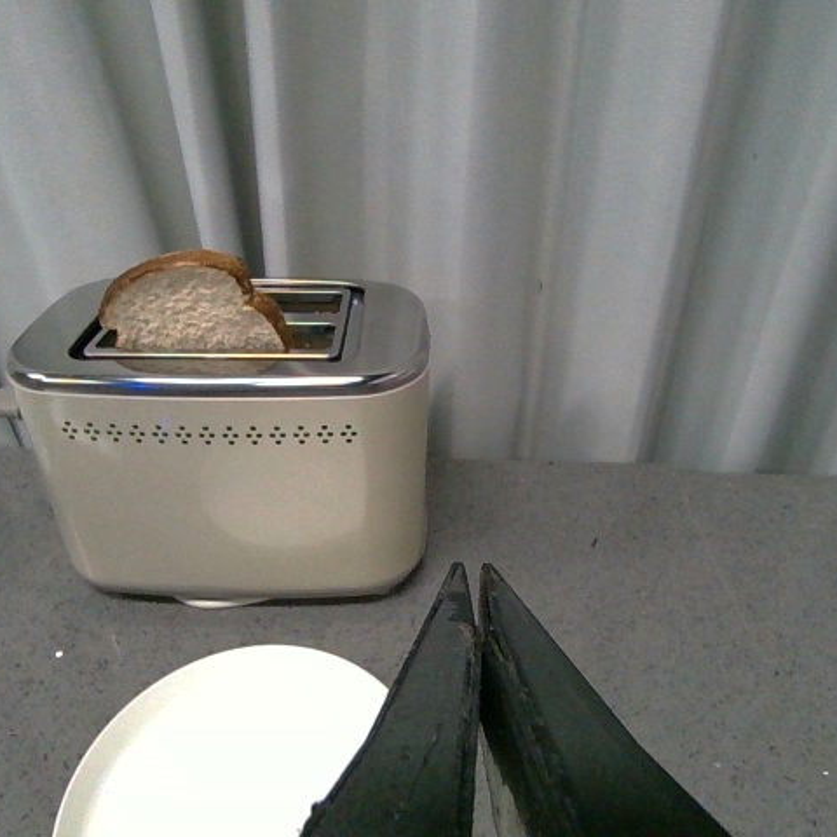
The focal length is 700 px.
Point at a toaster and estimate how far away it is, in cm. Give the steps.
Position in the image: (218, 478)
Edges: (32, 441), (426, 441)
Size in the image = 426 - 32 = 394 px
Real size ≈ 23.7 cm
Distance = focal length × real size / size in the image = 700 × 23.7 / 394 = 42.1 cm
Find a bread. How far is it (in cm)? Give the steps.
Position in the image: (189, 300)
Edges: (102, 301), (272, 301)
Size in the image = 272 - 102 = 170 px
Real size ≈ 9.6 cm
Distance = focal length × real size / size in the image = 700 × 9.6 / 170 = 39.5 cm
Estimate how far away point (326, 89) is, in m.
0.518
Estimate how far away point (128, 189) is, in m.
0.528
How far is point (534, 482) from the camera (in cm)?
60.8
